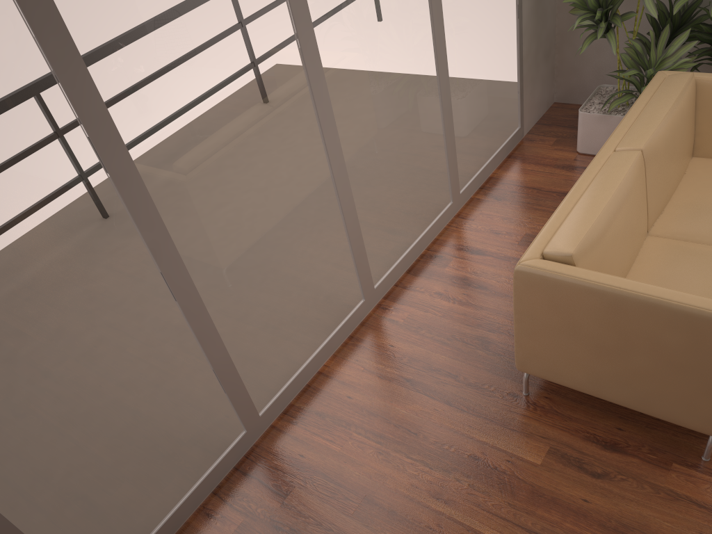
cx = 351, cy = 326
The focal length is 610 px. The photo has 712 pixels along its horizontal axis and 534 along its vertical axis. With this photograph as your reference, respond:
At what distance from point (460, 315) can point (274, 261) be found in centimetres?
117

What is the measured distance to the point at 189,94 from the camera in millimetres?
2173

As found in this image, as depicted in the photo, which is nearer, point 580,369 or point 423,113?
point 580,369

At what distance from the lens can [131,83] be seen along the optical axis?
198cm

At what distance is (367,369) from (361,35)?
5.35 feet

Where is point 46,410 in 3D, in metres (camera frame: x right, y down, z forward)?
(-1.03, 0.28, 2.08)

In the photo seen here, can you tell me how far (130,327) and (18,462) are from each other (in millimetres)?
581

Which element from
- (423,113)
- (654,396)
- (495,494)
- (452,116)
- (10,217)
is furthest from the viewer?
(452,116)

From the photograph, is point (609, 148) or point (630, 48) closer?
point (609, 148)

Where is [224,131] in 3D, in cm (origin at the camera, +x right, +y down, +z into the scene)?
(-48, -75, 235)

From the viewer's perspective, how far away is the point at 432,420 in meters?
2.94

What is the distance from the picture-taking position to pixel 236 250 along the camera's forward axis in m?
2.57

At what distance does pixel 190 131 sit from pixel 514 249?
2187 mm

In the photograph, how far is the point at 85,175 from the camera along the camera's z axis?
6.40ft

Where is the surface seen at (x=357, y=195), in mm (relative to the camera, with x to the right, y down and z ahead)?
(32, -672, 3152)

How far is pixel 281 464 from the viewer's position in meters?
2.94

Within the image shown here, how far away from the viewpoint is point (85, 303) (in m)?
2.08

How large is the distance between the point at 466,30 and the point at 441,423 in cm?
227

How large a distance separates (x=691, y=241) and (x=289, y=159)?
1.91 m

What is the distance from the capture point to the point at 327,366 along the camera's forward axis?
11.0 ft

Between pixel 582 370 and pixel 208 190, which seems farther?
pixel 582 370

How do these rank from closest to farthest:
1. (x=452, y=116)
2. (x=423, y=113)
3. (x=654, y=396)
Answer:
(x=654, y=396) < (x=423, y=113) < (x=452, y=116)

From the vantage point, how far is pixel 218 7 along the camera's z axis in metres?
2.17
